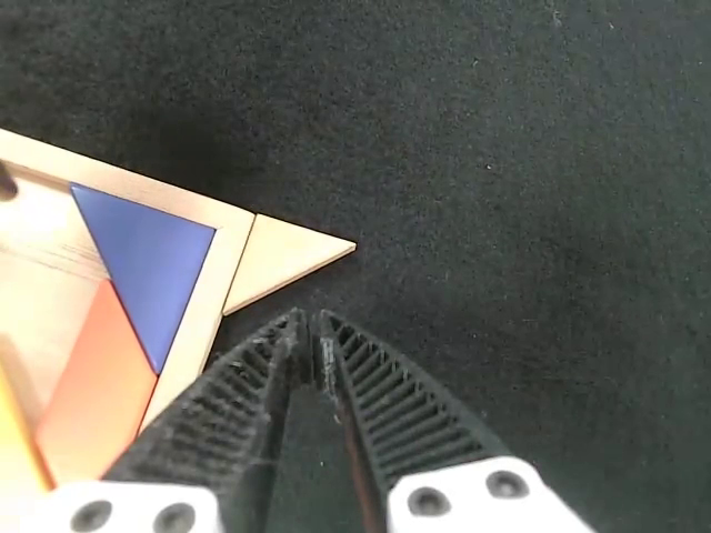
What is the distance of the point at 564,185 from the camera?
20.2 cm

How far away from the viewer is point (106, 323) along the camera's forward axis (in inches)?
6.07

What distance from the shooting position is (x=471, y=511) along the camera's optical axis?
74 millimetres

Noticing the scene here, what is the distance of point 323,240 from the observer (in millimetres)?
172

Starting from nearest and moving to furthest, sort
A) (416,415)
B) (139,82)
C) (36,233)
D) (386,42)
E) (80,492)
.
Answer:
(80,492)
(416,415)
(36,233)
(139,82)
(386,42)

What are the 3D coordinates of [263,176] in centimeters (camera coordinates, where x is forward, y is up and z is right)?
(18.1, 3.0, -3.0)

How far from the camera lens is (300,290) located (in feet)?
0.565

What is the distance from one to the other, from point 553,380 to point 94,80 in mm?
194

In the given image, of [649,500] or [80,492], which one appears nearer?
[80,492]

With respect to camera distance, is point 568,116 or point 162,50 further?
point 568,116

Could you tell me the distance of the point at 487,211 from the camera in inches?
7.60

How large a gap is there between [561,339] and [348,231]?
3.45 inches

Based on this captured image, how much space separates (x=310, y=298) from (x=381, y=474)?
9.4 centimetres

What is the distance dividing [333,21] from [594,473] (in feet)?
0.637

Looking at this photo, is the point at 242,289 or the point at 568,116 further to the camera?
the point at 568,116

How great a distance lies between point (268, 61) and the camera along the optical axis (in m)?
0.192

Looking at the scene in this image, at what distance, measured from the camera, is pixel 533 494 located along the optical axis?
0.077 meters

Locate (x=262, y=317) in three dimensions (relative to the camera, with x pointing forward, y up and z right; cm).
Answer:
(16.8, -1.9, -2.9)

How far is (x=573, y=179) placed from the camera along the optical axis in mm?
204

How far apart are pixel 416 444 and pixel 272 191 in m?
0.114

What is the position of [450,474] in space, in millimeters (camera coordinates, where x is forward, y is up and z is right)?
(80, -34, 16)

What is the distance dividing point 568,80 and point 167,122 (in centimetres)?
16.4

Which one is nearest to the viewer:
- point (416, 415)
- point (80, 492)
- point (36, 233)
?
point (80, 492)
